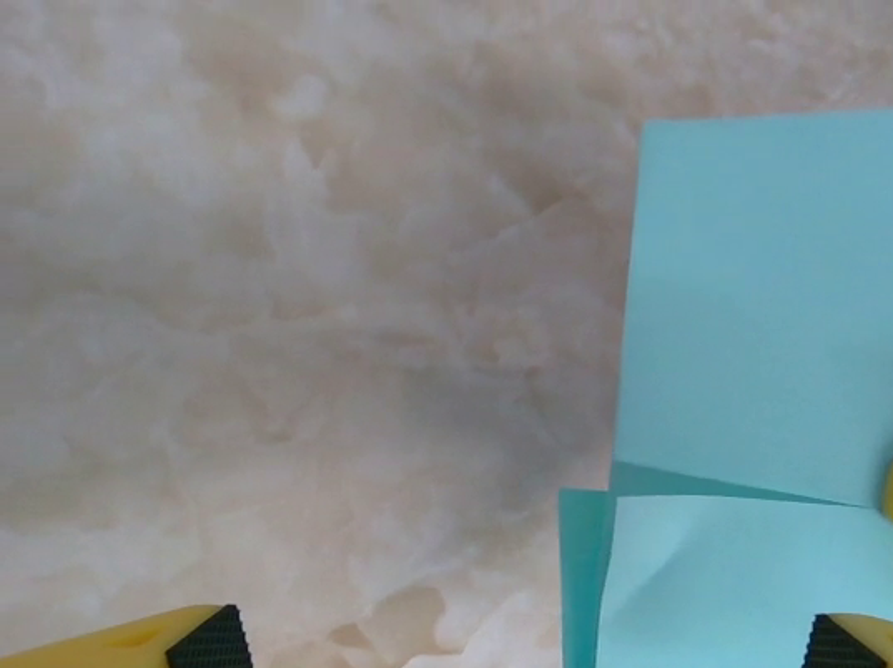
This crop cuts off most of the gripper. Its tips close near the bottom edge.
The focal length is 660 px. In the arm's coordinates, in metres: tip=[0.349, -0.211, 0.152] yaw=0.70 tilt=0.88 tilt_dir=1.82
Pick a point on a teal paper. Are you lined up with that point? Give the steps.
Teal paper: at (719, 582)
Going straight down, the gripper lands at: (321, 625)
Error right in the picture: about 0.068 m
Error up in the picture: about 0.012 m
Picture right, in the arm's axes = (cos(yaw), sin(yaw)) = (cos(0.70), sin(0.70)) = (0.765, 0.644)
Picture up, in the arm's axes = (-sin(yaw), cos(yaw)) = (-0.644, 0.765)
Move = error right * picture right + error up * picture up = 0.068 * (0.765, 0.644) + 0.012 * (-0.644, 0.765) = (0.044, 0.053) m
Goal = tip + move = (0.349, -0.211) + (0.044, 0.053) = (0.393, -0.158) m
Length of the move = sqrt(0.044^2 + 0.053^2) = 0.069 m
Lined up (within 0.02 m)? 0.069 >= 0.02, so no
